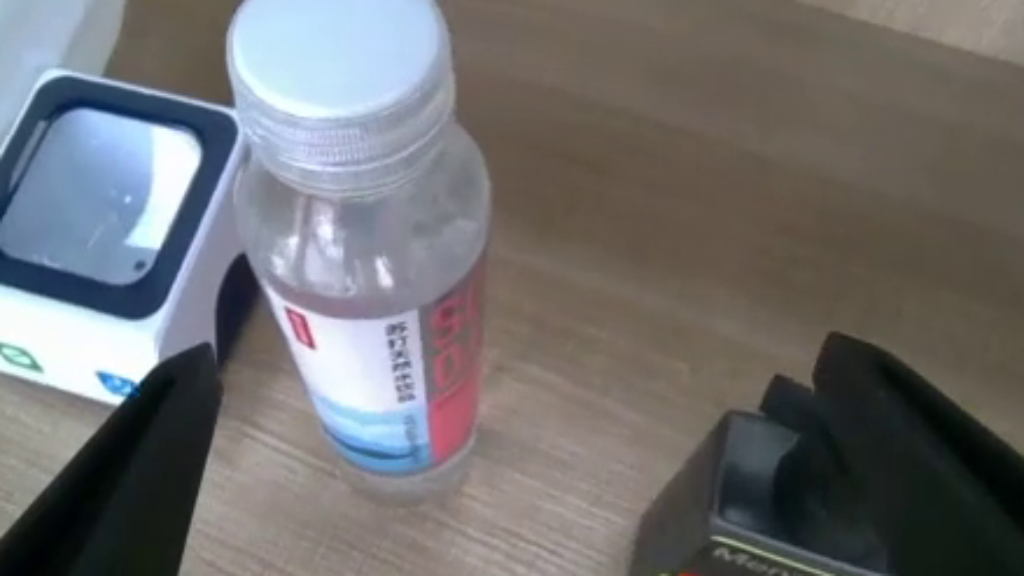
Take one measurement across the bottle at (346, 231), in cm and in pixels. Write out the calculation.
Real size ≈ 5.3 cm
Endpoints: (240, 237), (487, 224)
Size in pixels = √((487 - 240)² + (237 - 224)²) = 247 px
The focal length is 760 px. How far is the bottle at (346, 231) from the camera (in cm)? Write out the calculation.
Depth = focal length × real size / size in pixels = 760 × 5.3 / 247 = 16.3 cm
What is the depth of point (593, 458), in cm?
30.2
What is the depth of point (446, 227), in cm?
15.6
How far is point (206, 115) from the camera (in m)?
0.285
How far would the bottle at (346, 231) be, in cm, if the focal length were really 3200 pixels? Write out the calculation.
Depth = focal length × real size / size in pixels = 3200 × 5.3 / 247 = 68.7 cm
